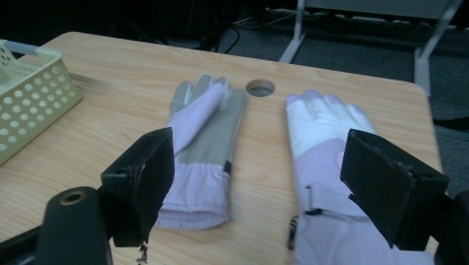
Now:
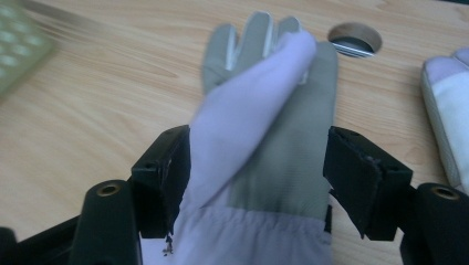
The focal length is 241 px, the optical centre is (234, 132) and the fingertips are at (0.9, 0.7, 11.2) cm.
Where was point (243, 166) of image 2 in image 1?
[187, 146]
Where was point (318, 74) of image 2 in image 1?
[231, 105]
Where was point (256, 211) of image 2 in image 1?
[192, 164]
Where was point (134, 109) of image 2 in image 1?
[131, 129]
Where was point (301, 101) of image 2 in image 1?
[221, 118]
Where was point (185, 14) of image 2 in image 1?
[163, 77]
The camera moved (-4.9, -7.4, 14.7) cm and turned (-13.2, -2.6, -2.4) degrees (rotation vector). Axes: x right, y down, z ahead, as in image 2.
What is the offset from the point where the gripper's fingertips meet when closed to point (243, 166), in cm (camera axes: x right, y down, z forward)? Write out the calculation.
In image 1: (187, 146)
Lens distortion: small
Without the rotation = (187, 146) rotated by (13.2, 2.6, 2.4) degrees = (198, 88)
Shift in y = 88 − 166 = -78 px
Pixels from centre = 88 − 132 = -44 px
Depth = (focal length × move down − pixels from centre × move ahead) ÷ shift = (241 × (-7.4) − (-44) × 14.7) ÷ (-78) = (-1783.4 − (-646.8)) ÷ (-78) = -1136.6 ÷ (-78) = 14.6 cm
Right of the camera = (x − centre x) × depth ÷ focal length = (243 − 234) × 14.6 ÷ 241 = 0.5 cm
Down from the camera = (y − centre y) × depth ÷ focal length = (166 − 132) × 14.6 ÷ 241 = 2.1 cm
Offset = (right, down, depth) − fingertips = (0.5, 2.1, 14.6) − (0.9, 0.7, 11.2) = (-0.4, 1.4, 3.4) cm
Between the fingers? no
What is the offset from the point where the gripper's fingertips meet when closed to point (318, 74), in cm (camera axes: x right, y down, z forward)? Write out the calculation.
In image 1: (231, 105)
Lens distortion: small
Without the rotation = (231, 105) rotated by (13.2, 2.6, 2.4) degrees = (245, 46)
Shift in x = 245 − 318 = -73 px
Pixels from centre = 245 − 234 = 11 px
Depth = (focal length × move right − pixels from centre × move ahead) ÷ shift = (241 × (-4.9) − 11 × 14.7) ÷ (-73) = (-1180.9 − 161.7) ÷ (-73) = -1342.6 ÷ (-73) = 18.4 cm
Right of the camera = (x − centre x) × depth ÷ focal length = (318 − 234) × 18.4 ÷ 241 = 6.4 cm
Down from the camera = (y − centre y) × depth ÷ focal length = (74 − 132) × 18.4 ÷ 241 = -4.4 cm
Offset = (right, down, depth) − fingertips = (6.4, -4.4, 18.4) − (0.9, 0.7, 11.2) = (5.5, -5.1, 7.2) cm
Between the fingers? no
